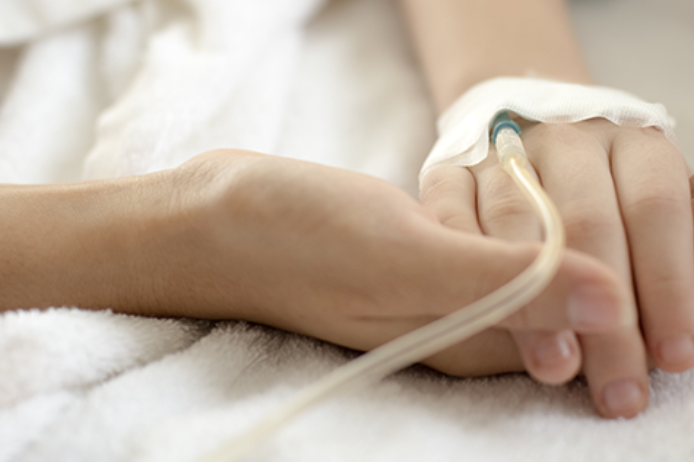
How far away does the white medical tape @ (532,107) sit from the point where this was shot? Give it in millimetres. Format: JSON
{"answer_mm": 276}
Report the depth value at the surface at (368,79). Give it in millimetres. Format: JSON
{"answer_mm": 366}
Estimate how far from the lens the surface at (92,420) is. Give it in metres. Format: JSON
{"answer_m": 0.212}
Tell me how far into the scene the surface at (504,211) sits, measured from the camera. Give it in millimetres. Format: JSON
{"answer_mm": 249}
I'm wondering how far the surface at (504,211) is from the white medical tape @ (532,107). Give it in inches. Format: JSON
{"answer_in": 1.7}
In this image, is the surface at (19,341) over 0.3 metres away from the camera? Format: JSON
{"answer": false}
